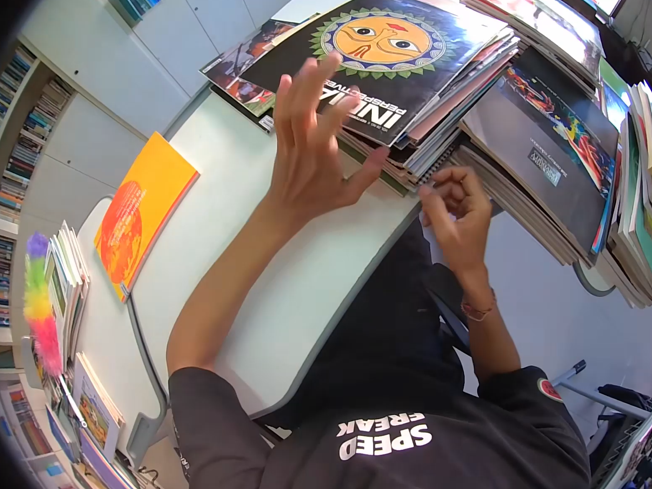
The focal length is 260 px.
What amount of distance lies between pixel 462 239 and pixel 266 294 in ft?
0.832

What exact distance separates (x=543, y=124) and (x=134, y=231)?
692mm

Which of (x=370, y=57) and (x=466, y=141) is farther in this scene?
(x=466, y=141)

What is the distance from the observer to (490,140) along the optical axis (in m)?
0.227

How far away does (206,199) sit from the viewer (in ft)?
1.220

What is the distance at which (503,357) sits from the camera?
0.288m

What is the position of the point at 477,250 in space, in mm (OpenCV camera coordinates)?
(171, 8, 254)

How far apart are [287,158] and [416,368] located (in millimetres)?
492

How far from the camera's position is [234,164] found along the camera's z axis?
1.208ft

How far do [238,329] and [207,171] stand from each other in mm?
251

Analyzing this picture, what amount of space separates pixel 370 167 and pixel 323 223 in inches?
4.56

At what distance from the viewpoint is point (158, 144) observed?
0.410m

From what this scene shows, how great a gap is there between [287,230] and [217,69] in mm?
425

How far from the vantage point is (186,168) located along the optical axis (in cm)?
38.5

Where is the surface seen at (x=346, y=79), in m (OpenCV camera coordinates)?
(0.017, -0.163, 0.215)

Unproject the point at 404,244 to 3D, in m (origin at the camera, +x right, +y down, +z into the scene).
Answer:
(0.156, 0.000, 0.497)

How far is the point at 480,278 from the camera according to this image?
0.875 ft

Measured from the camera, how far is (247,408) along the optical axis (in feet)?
0.985

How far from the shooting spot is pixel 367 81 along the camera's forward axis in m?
0.209
